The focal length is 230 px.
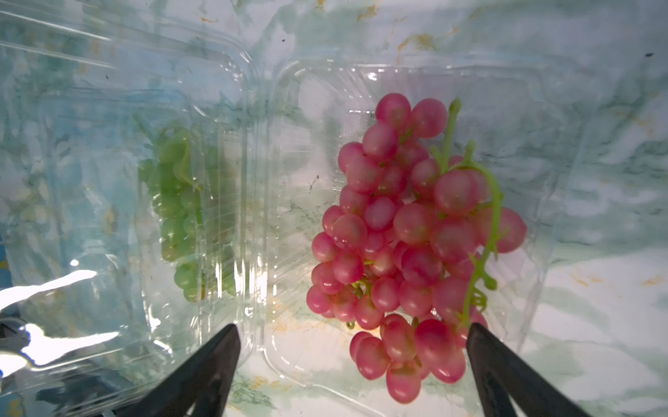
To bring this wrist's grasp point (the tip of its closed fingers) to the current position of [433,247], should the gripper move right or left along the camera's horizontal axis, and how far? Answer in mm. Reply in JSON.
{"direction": "right", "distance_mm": 37}

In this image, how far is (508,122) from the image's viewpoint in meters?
0.132

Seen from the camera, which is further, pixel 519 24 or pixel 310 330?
pixel 310 330

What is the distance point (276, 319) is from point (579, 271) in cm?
21.7

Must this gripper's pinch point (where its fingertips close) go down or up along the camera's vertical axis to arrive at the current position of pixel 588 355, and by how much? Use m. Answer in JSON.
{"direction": "down", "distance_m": 0.033}

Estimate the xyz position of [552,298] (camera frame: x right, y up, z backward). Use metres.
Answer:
(0.122, -0.053, -0.138)

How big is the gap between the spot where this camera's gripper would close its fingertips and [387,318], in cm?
4.5

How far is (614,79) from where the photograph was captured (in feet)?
0.379

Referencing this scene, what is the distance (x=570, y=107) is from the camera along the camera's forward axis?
12.3 centimetres

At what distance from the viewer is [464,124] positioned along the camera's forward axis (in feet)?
0.457

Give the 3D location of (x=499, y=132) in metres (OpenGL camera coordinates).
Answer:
(0.088, 0.039, -0.134)

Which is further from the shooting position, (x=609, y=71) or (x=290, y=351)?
(x=290, y=351)

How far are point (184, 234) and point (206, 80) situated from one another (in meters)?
0.119

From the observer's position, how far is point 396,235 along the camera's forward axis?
121mm

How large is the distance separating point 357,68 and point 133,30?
0.721 feet

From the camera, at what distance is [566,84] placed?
4.80 inches

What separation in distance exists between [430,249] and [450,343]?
0.043 meters

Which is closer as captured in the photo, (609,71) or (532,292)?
(609,71)

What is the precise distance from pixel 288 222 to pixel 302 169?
4.3 centimetres

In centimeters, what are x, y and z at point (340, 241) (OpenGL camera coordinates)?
(-0.3, -1.8, -12.0)

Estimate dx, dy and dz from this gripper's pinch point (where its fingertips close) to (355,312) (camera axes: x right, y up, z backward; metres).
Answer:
(0.004, -0.011, -0.045)

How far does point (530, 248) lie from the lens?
0.138 m

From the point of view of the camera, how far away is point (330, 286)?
0.453ft

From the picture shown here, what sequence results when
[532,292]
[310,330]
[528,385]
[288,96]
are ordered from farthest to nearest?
[310,330]
[288,96]
[532,292]
[528,385]

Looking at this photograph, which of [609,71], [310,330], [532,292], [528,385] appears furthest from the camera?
[310,330]

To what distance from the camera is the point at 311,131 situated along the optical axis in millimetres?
171

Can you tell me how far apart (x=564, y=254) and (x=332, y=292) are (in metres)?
0.135
